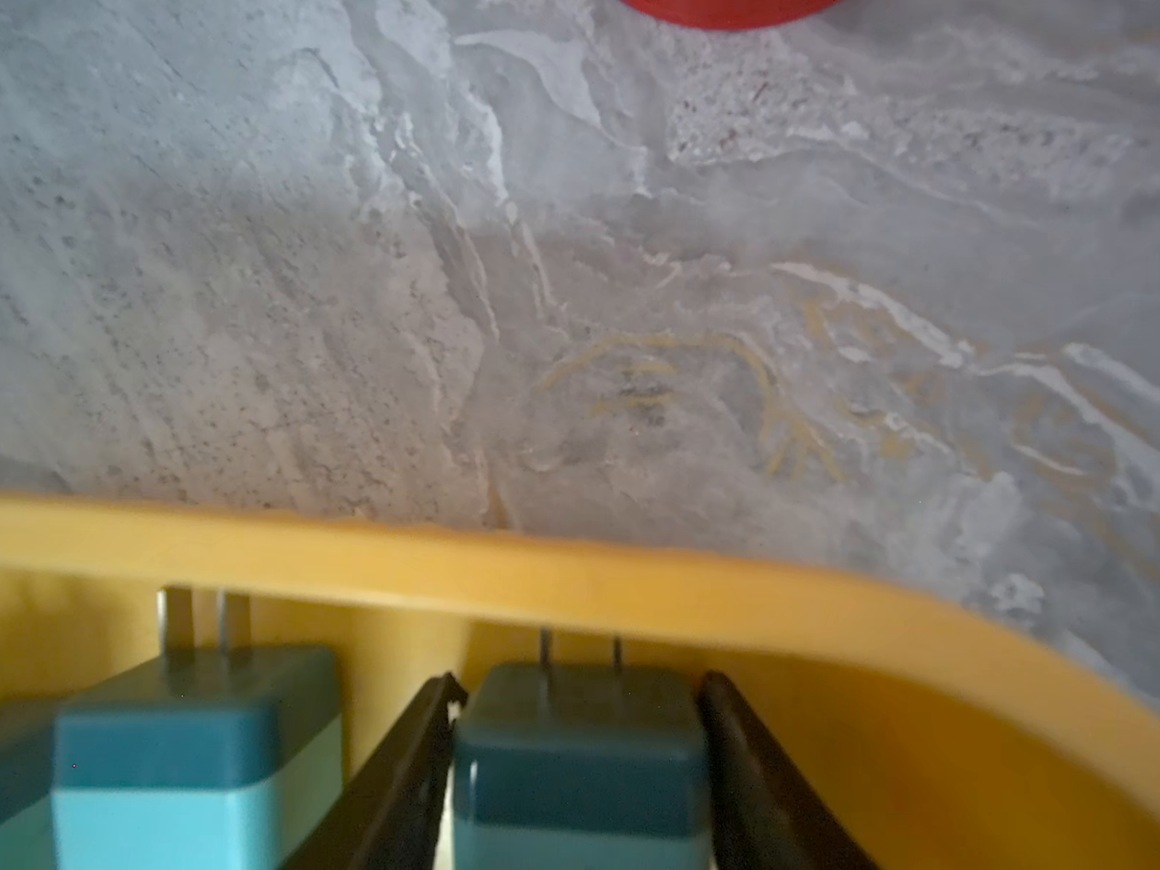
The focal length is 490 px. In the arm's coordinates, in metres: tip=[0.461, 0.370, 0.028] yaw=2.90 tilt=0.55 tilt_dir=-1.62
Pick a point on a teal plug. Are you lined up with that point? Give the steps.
Teal plug: pixel (582, 752)
Spot straight below the gripper: (588, 708)
Offset right in the image ≈ 0.002 m
Offset up in the image ≈ 0.005 m (measured parallel to the ground, though from here the point appears below the landing spot)
Image right, in the arm's axes = (cos(yaw), sin(yaw)) = (cos(2.90), sin(2.90)) = (-0.971, 0.239)
Image up, in the arm's axes = (-sin(yaw), cos(yaw)) = (-0.239, -0.971)
Move = offset right * image right + offset up * image up = 0.002 * (-0.971, 0.239) + 0.005 * (-0.239, -0.971) = (-0.003, -0.004) m
New position = tip + move = (0.461, 0.370) + (-0.003, -0.004) = (0.458, 0.366) m
Distance to move = sqrt((-0.003)^2 + (-0.004)^2) = 0.005 m
Lined up (within 0.02 m)? 0.005 < 0.02, so yes
